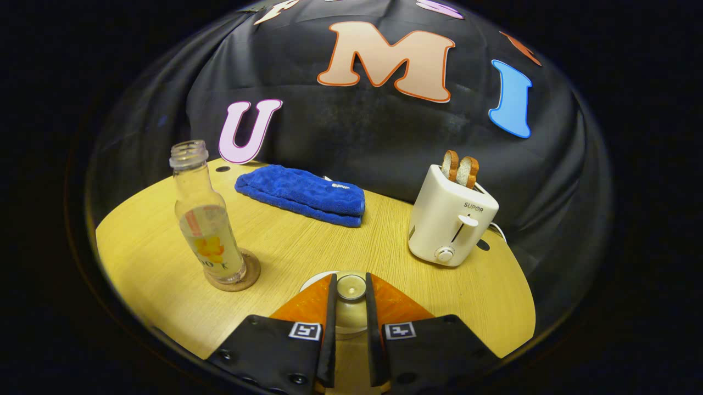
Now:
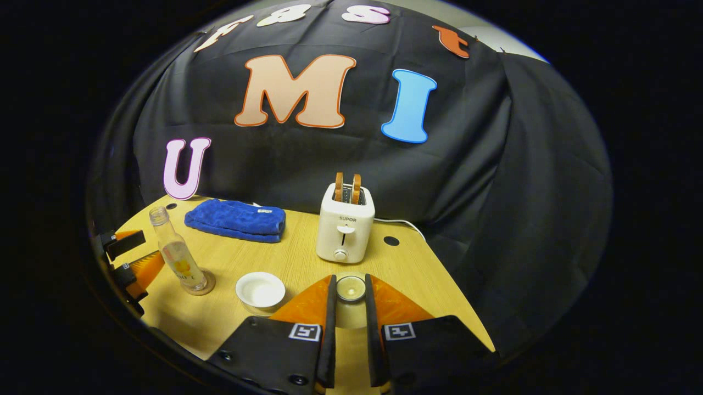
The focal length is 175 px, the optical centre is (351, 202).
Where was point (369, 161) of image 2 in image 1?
[472, 147]
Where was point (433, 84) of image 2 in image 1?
[528, 82]
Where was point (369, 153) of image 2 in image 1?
[473, 139]
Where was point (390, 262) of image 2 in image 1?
[484, 269]
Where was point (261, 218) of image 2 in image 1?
[337, 193]
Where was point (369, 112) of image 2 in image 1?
[474, 94]
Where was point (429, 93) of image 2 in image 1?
[527, 89]
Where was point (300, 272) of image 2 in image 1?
[387, 272]
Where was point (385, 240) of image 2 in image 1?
[477, 243]
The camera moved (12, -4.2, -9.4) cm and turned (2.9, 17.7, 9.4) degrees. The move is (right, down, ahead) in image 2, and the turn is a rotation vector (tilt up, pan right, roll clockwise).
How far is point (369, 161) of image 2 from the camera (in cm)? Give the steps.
In image 1: (472, 147)
Lens distortion: too large to triangulate
Depth ≈ 58.4 cm
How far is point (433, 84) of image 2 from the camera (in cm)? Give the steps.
In image 1: (528, 82)
Lens distortion: too large to triangulate
Depth ≈ 43.8 cm
